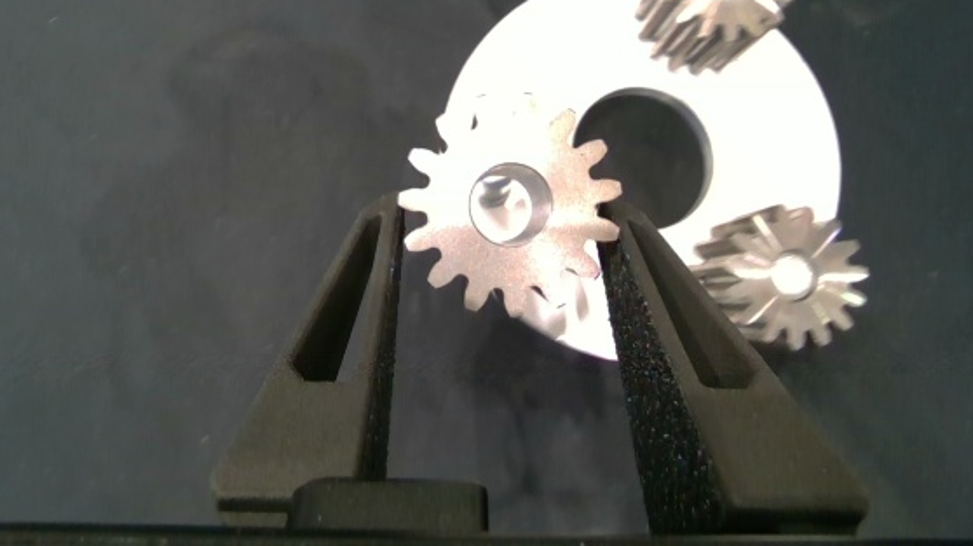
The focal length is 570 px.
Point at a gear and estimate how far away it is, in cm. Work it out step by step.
Pixel: (518, 239)
Edges: (510, 98), (510, 314)
Apparent span = 314 - 98 = 216 px
Real span ≈ 4.2 cm
Distance = focal length * real span / apparent span = 570 * 4.2 / 216 = 11.1 cm
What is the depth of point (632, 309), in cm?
9.8
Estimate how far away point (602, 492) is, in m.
0.192
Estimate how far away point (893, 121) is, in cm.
21.1
